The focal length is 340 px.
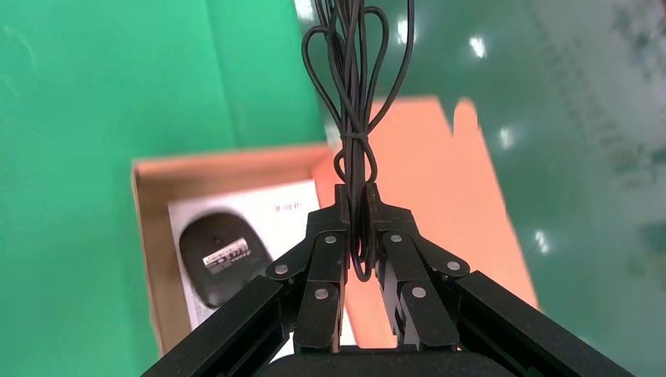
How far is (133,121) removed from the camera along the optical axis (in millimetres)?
300

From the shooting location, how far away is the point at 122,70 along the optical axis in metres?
0.308

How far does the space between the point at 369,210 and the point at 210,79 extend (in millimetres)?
284

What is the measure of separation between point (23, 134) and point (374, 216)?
287 millimetres

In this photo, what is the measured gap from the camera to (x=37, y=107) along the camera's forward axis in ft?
0.875

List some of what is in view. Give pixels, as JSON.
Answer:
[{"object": "small white label", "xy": [227, 253]}]

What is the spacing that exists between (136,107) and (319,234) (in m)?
0.268

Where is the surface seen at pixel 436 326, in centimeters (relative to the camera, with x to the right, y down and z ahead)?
(2.3, 3.0, 7.8)

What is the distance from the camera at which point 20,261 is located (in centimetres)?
23.7

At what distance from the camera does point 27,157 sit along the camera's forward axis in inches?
10.05

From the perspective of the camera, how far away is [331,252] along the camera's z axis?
10.9cm

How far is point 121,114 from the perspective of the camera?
0.297 metres

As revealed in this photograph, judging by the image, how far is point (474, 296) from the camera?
89 mm

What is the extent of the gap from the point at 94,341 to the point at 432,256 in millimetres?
263

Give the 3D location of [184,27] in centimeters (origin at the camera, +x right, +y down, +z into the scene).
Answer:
(-15.5, -17.0, 35.0)

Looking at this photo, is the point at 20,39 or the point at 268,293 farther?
the point at 20,39

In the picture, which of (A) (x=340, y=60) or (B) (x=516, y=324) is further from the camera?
(A) (x=340, y=60)
